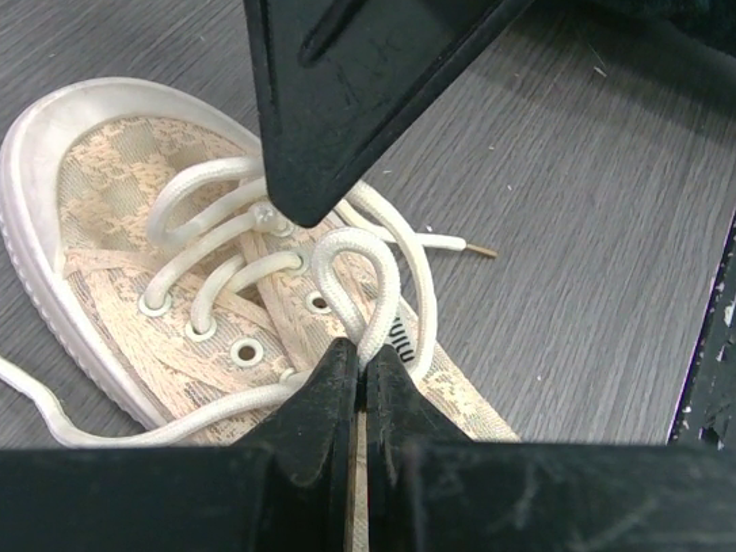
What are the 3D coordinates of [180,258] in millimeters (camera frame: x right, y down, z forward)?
(-53, -5, 165)

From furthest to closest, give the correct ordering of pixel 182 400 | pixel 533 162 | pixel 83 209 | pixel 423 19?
pixel 533 162 > pixel 83 209 > pixel 182 400 > pixel 423 19

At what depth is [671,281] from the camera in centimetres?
27.2

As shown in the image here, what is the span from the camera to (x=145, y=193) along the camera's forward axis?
0.19 metres

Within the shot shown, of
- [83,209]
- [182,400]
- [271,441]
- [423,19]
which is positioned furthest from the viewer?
[83,209]

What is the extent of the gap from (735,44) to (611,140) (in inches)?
2.65

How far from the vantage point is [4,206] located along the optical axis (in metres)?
0.18

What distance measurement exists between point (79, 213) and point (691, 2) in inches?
10.72

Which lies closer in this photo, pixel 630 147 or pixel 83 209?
pixel 83 209

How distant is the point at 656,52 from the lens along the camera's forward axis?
1.147 ft

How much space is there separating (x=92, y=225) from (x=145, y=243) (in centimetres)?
1.7

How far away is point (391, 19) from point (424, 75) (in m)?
0.01

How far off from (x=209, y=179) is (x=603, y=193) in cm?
20.8

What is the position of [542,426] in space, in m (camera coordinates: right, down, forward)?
(0.068, 0.058, 0.225)

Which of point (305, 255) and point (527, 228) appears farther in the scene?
point (527, 228)

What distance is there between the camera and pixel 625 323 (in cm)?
25.6

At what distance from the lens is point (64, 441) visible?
0.18 metres

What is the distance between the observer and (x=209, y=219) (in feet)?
0.55

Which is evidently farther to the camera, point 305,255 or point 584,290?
point 584,290

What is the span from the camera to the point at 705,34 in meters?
0.28

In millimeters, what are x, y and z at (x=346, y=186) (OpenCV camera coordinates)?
(-5, -19, 127)

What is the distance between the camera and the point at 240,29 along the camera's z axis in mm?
287
